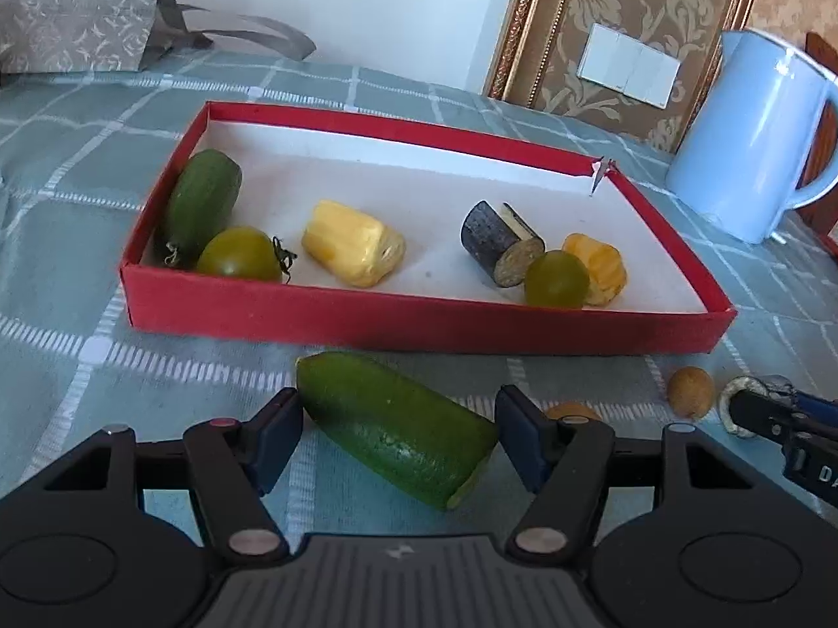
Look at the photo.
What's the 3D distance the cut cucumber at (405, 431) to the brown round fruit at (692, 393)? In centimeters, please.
Roughly 15.9cm in a straight line.
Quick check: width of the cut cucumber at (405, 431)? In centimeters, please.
Just about 2.9cm.
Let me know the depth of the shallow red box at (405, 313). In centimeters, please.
18.7cm.
